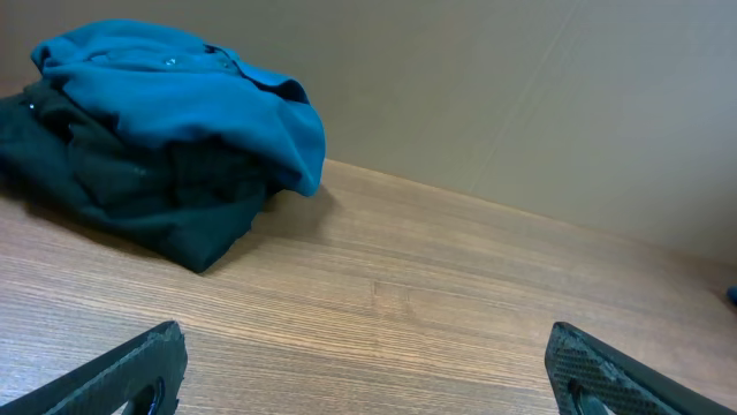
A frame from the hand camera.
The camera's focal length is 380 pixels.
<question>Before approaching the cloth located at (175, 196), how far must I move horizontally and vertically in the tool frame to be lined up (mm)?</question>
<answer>It's 169 mm to the left and 62 mm down.</answer>
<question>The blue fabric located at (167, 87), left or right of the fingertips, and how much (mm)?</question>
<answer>Around 174 mm to the left.</answer>
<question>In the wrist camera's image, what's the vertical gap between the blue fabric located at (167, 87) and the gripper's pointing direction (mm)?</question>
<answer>Go 25 mm up.</answer>
